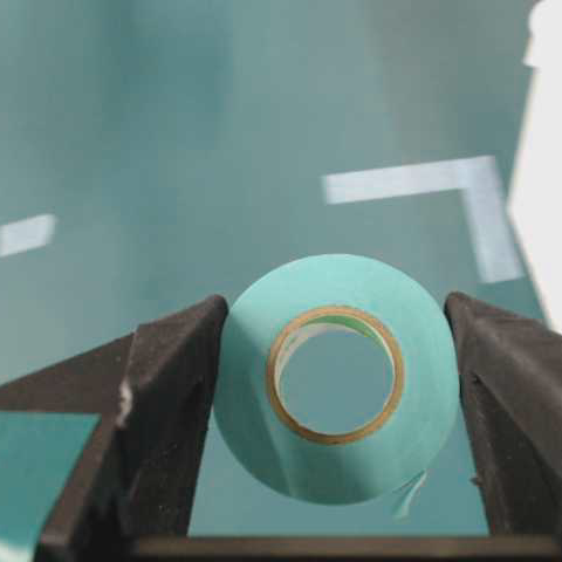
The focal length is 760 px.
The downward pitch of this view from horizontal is 63°.
